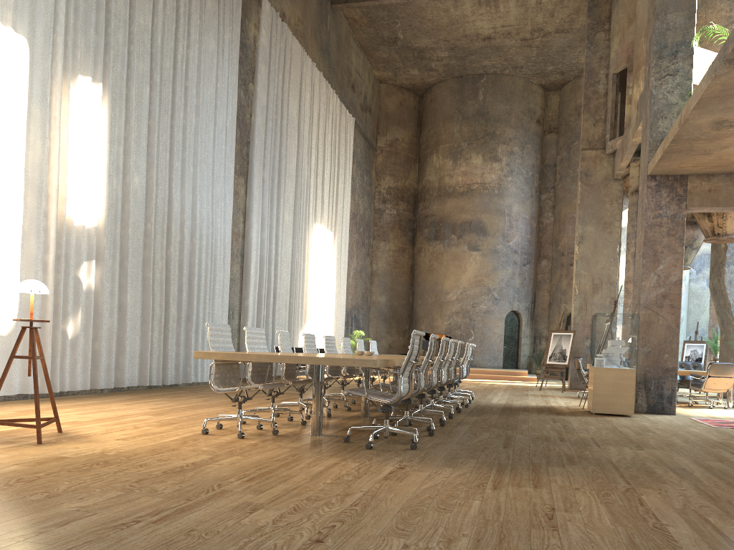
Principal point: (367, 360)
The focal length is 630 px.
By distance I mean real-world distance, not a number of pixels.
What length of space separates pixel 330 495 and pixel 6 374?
3.15 metres

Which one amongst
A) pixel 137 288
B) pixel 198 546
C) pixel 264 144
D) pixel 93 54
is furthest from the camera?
pixel 264 144

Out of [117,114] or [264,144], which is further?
[264,144]

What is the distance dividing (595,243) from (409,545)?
52.3 feet

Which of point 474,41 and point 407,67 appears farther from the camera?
point 407,67

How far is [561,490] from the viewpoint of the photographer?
3.96 meters

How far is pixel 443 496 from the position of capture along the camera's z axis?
12.0 ft

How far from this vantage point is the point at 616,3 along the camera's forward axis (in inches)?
652

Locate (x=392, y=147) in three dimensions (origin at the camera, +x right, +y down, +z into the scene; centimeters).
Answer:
(103, -863, 2550)

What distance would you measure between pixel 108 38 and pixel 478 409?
7676 millimetres

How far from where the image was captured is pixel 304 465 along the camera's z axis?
4424 mm

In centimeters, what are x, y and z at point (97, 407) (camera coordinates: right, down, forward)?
(-323, 57, 754)

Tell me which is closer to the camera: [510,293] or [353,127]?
[353,127]

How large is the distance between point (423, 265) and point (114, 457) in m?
21.9

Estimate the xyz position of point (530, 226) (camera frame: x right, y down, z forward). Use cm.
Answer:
(641, -525, 2475)

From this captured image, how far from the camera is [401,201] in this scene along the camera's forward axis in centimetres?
2583

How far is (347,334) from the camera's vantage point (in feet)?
73.5

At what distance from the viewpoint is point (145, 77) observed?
1001cm

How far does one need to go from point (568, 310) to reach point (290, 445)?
20681 millimetres

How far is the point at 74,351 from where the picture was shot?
8.73 meters

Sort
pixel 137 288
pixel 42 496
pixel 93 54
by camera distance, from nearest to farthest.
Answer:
pixel 42 496, pixel 93 54, pixel 137 288

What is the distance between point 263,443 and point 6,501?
239 centimetres

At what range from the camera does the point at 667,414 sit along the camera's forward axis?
1013cm
